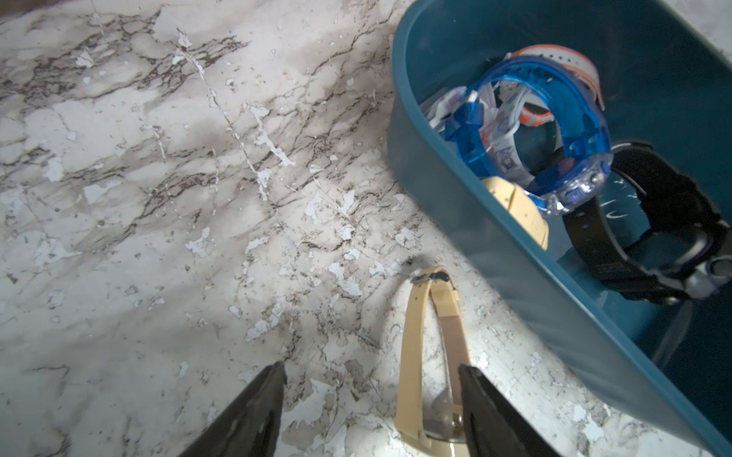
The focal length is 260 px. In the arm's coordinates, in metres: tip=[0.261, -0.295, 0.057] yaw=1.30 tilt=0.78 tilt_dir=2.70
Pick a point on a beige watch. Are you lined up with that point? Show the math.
Beige watch: pixel (411, 355)
Spot straight below the gripper: (356, 359)
Offset right in the image ~ 0.024 m
Offset up in the image ~ 0.004 m
Image right, in the arm's axes = (cos(yaw), sin(yaw)) = (cos(1.30), sin(1.30)) = (0.267, 0.964)
Image up, in the arm's axes = (-sin(yaw), cos(yaw)) = (-0.964, 0.267)
Move = offset right * image right + offset up * image up = 0.024 * (0.267, 0.964) + 0.004 * (-0.964, 0.267) = (0.003, 0.024) m
Goal = tip + move = (0.261, -0.295) + (0.003, 0.024) = (0.264, -0.271) m
Distance to move = sqrt(0.003**2 + 0.024**2) = 0.024 m
Lined up (within 0.02 m)? 0.024 >= 0.02, so no
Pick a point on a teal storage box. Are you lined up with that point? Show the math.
Teal storage box: pixel (495, 245)
Spot straight below the gripper: (356, 359)
Offset right in the image ~ 0.054 m
Offset up in the image ~ 0.047 m
Image right, in the arm's axes = (cos(yaw), sin(yaw)) = (cos(1.30), sin(1.30)) = (0.267, 0.964)
Image up, in the arm's axes = (-sin(yaw), cos(yaw)) = (-0.964, 0.267)
Move = offset right * image right + offset up * image up = 0.054 * (0.267, 0.964) + 0.047 * (-0.964, 0.267) = (-0.031, 0.065) m
Goal = tip + move = (0.261, -0.295) + (-0.031, 0.065) = (0.230, -0.230) m
Distance to move = sqrt((-0.031)**2 + 0.065**2) = 0.072 m
Lined up (within 0.02 m)? 0.072 >= 0.02, so no
